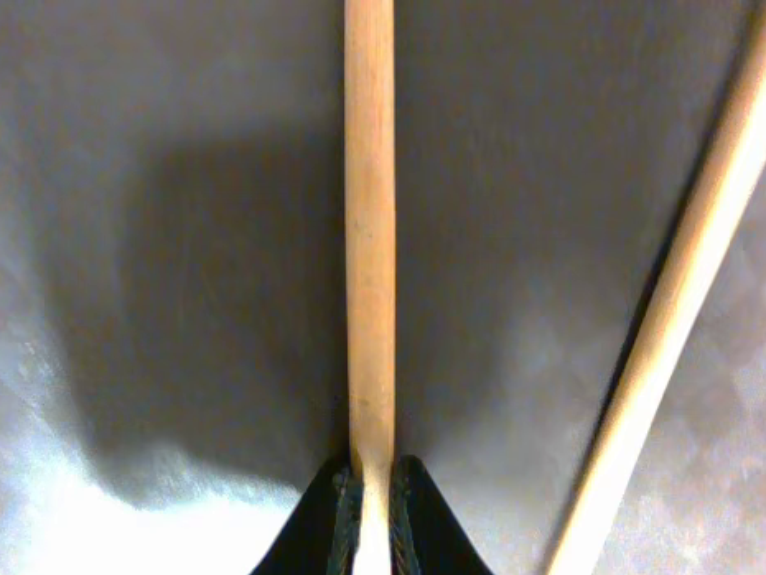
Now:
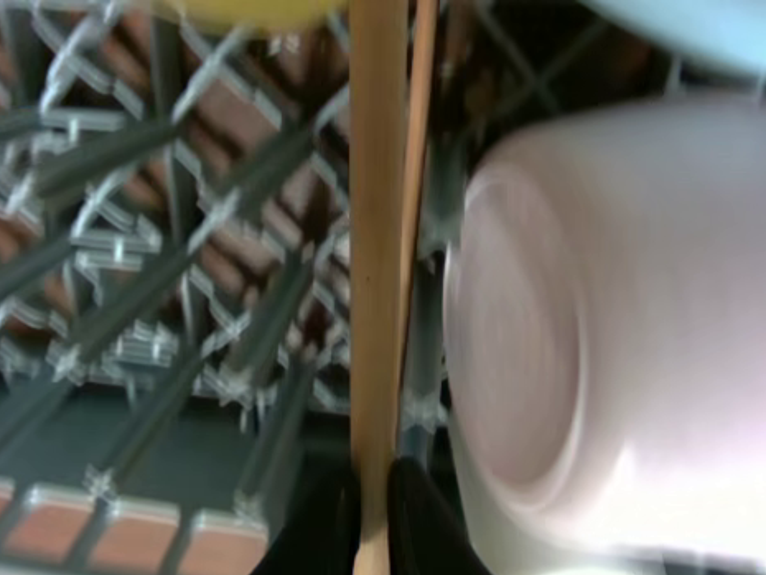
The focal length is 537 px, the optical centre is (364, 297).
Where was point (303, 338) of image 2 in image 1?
out of view
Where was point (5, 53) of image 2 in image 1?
out of view
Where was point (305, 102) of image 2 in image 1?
out of view
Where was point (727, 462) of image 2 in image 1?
out of view
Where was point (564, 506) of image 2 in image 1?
out of view
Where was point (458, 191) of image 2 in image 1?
out of view
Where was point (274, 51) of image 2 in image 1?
out of view
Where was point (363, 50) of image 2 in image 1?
moved
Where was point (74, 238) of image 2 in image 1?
out of view
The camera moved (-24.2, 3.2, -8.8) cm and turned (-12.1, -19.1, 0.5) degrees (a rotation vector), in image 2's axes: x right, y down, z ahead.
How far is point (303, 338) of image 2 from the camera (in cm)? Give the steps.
In image 1: out of view, so can't triangulate
Depth by eye ≈ 24.6 cm
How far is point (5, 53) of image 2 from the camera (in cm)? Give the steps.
In image 1: out of view, so can't triangulate
Depth by eye ≈ 19.8 cm
